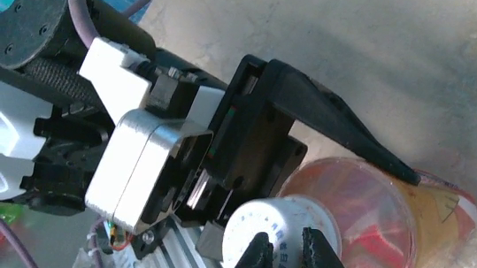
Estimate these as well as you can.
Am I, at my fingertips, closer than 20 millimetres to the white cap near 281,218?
yep
